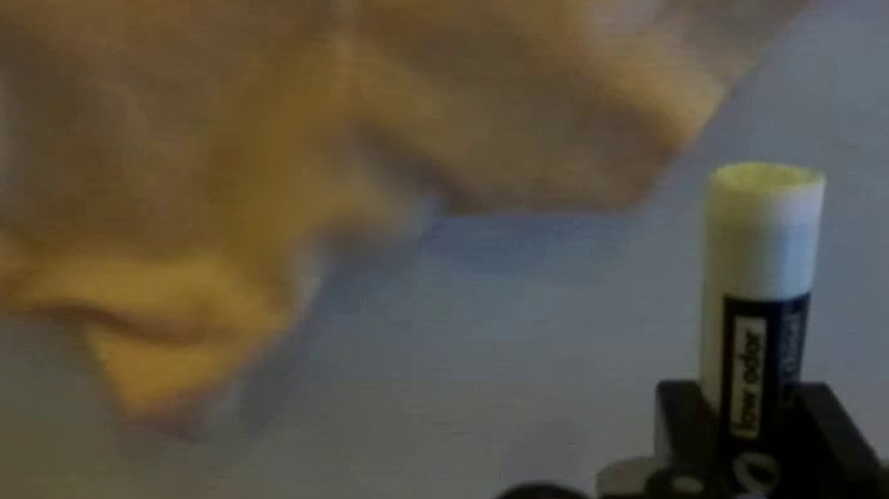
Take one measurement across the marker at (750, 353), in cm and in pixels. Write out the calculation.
True span: about 1.7 cm
Opposite edges: (701, 347), (801, 360)
Span in the image = sqrt((801 - 701)^2 + (360 - 347)^2) = 101 px
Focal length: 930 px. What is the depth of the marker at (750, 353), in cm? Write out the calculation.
Depth = focal length * true span / span in the image = 930 * 1.7 / 101 = 15.7 cm
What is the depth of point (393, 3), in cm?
19.6
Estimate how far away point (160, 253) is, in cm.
22.3
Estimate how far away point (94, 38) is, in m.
0.208
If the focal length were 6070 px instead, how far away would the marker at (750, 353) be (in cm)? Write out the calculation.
Depth = focal length * true span / span in the image = 6070 * 1.7 / 101 = 102.2 cm
